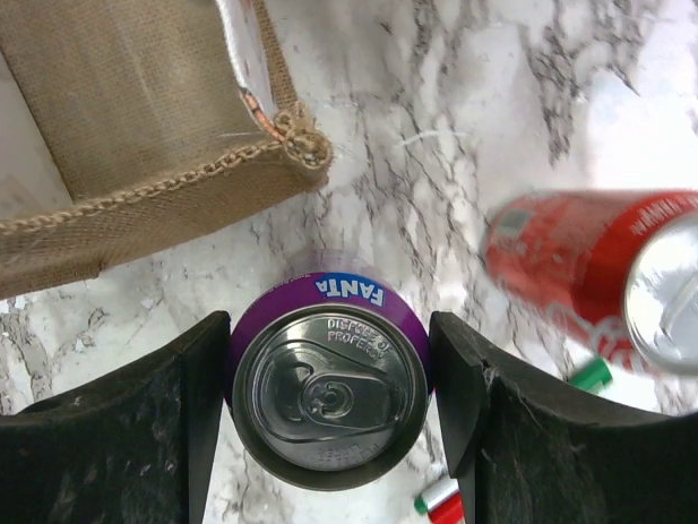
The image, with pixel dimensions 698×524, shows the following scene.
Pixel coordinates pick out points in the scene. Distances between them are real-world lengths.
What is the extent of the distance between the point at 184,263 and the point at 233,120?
79 millimetres

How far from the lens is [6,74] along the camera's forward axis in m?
0.196

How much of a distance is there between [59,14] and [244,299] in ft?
0.534

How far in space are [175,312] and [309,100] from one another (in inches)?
5.28

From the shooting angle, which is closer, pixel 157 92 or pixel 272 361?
pixel 272 361

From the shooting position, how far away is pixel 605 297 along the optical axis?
14.0cm

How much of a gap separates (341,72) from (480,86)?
73 millimetres

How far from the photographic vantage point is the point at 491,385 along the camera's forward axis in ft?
0.287

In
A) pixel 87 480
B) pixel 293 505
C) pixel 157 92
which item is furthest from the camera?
pixel 293 505

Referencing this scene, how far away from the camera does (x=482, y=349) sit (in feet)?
0.347

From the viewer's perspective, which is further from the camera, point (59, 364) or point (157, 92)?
point (59, 364)

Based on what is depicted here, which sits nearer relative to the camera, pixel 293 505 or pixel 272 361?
pixel 272 361

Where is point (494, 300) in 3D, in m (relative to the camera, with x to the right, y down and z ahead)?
(0.083, 0.022, 0.251)

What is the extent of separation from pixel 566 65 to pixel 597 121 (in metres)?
0.035

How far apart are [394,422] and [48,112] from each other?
219 millimetres

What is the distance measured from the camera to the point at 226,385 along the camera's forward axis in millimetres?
125

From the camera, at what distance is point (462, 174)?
238 mm

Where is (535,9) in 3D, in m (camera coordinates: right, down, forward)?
(0.096, -0.129, 0.226)

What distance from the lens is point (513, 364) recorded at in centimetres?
9.6

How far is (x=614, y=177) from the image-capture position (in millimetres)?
242

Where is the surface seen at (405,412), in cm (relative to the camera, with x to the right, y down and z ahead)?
(1.6, 4.1, 12.2)

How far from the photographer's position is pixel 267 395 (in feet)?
0.390

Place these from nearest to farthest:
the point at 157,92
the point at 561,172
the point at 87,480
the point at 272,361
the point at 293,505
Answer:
the point at 87,480 → the point at 272,361 → the point at 157,92 → the point at 561,172 → the point at 293,505
